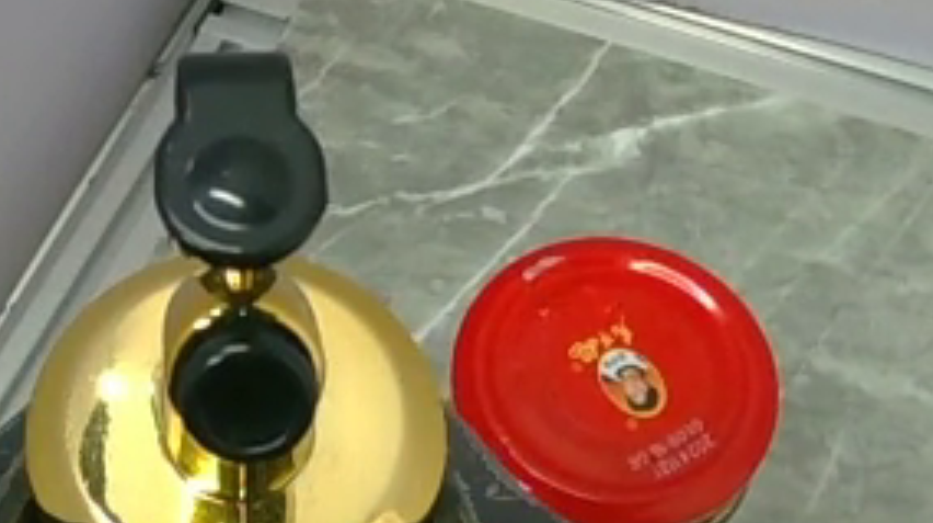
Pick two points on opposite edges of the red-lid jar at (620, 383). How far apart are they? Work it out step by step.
Real size ≈ 6.4 cm
Opposite edges: (485, 290), (750, 473)
Apparent size = √((750 − 485)² + (473 − 290)²) = 322 px
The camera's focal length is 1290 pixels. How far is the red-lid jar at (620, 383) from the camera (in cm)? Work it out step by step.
Distance = focal length × real size ÷ apparent size = 1290 × 6.4 ÷ 322 = 25.6 cm
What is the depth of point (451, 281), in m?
0.431
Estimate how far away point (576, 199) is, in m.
0.444
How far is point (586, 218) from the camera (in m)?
0.440
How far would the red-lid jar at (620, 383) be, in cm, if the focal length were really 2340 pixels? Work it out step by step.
Distance = focal length × real size ÷ apparent size = 2340 × 6.4 ÷ 322 = 46.5 cm
